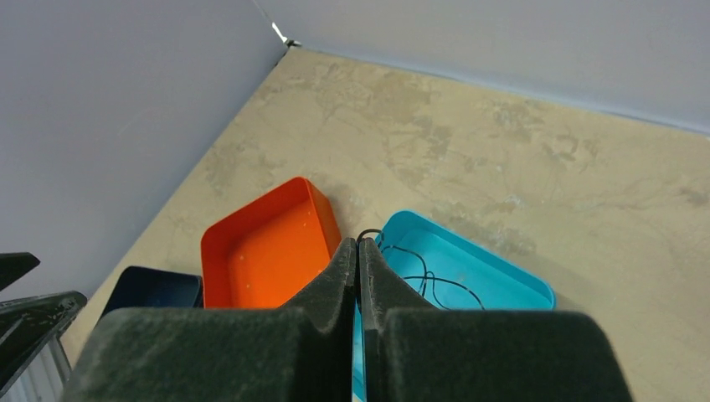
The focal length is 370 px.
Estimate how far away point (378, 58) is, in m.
0.615
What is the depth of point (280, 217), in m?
0.550
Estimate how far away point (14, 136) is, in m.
0.540
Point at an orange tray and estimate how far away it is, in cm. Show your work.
Pixel: (270, 246)
Edge pixels: (204, 290), (332, 214)
Apparent size = √((332 - 204)² + (290 - 214)²) = 149 px
Physical size ≈ 19.6 cm
Depth = focal length × physical size / apparent size = 370 × 19.6 / 149 = 48.7 cm
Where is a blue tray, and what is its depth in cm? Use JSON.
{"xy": [509, 289], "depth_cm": 37.3}
